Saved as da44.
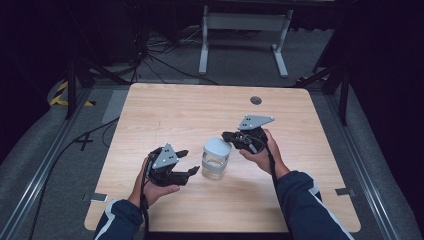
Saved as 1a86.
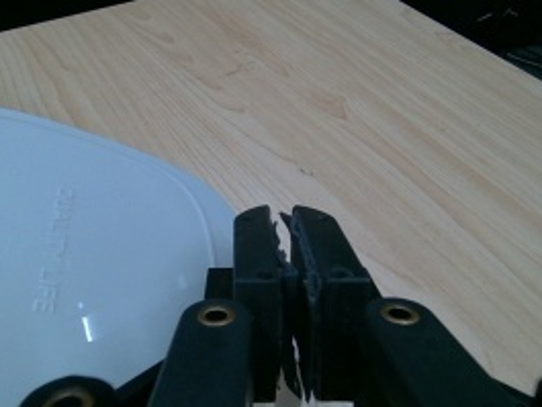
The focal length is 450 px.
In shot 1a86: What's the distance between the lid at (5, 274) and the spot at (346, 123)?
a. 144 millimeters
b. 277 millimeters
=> b. 277 millimeters
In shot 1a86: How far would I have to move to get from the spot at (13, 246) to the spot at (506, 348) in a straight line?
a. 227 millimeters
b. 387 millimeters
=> a. 227 millimeters
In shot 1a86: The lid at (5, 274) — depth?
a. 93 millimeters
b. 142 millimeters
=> a. 93 millimeters
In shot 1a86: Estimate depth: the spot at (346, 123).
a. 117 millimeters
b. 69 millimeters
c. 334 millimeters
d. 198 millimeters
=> c. 334 millimeters
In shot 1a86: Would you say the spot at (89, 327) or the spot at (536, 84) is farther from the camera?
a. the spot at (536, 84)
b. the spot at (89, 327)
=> a. the spot at (536, 84)
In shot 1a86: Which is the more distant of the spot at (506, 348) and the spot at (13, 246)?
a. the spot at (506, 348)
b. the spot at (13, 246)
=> a. the spot at (506, 348)
